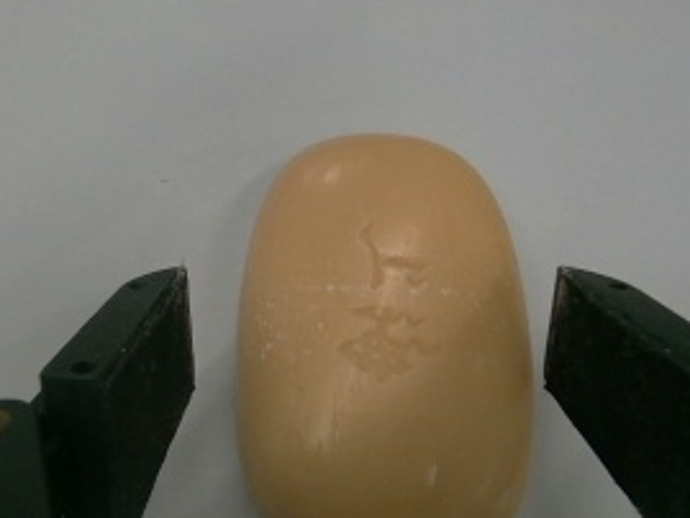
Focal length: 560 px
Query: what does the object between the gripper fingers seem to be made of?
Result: it looks like it's made of soap.
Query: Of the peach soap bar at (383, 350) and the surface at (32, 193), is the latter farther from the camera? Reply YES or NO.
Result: YES
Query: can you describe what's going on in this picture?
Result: a rounded, smooth bar that looks like soap sits on a plain pale surface, with some markings pressed into its top. two dark gripper fingers are on either side of it, open and not touching it.
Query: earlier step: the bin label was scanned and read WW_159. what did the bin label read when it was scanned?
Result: WW_159
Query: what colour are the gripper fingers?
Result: black or very dark
